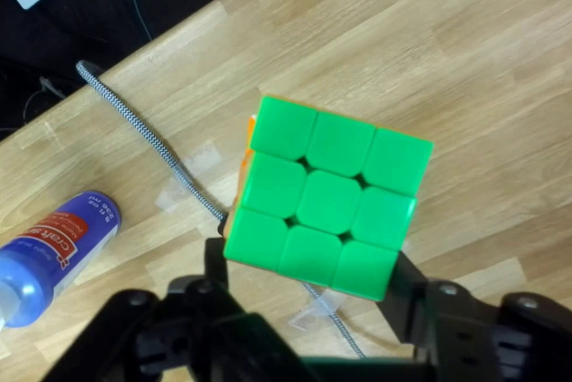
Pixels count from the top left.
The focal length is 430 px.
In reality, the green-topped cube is 1.9 centimeters wide.
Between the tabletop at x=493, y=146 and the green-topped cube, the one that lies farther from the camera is the tabletop.
